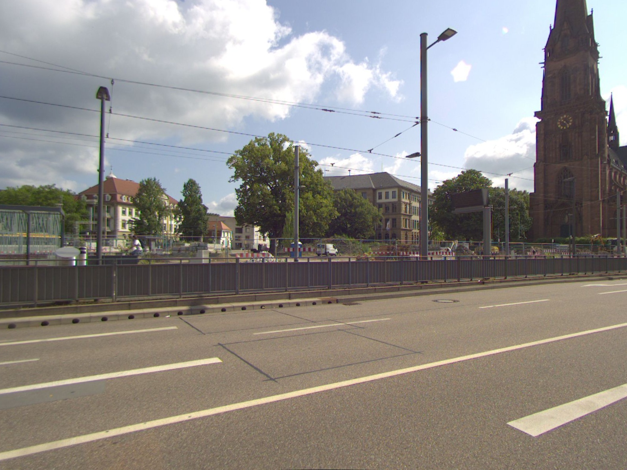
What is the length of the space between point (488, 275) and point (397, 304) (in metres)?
7.21

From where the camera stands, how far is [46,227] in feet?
56.7

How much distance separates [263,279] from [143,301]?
118 inches

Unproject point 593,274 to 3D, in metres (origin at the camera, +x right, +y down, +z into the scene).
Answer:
(13.71, 1.86, 18.35)

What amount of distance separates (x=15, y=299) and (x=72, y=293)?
959 mm

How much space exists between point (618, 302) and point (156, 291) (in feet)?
37.3

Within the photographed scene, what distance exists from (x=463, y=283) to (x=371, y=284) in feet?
12.9

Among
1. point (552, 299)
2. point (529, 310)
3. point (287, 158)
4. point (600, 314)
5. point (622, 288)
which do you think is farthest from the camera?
point (287, 158)

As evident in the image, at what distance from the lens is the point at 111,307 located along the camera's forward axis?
28.7 ft

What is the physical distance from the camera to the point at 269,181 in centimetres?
6955

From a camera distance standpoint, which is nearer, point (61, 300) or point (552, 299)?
point (61, 300)

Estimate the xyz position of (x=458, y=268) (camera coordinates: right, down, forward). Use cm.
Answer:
(552, 121, 1448)

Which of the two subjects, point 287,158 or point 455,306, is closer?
point 455,306

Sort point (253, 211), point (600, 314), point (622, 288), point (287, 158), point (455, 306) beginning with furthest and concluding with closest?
point (287, 158)
point (253, 211)
point (622, 288)
point (455, 306)
point (600, 314)

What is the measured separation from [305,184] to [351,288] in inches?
2666

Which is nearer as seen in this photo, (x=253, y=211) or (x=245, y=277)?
(x=245, y=277)

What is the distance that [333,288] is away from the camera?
455 inches

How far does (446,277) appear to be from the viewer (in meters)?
14.5

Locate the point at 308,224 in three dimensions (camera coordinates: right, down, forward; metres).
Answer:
(-0.81, -2.04, 74.94)

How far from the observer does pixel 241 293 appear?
10.2 meters

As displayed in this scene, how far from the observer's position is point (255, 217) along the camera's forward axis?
66.1m

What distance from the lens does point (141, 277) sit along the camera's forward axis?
9176mm

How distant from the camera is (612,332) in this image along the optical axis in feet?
19.8
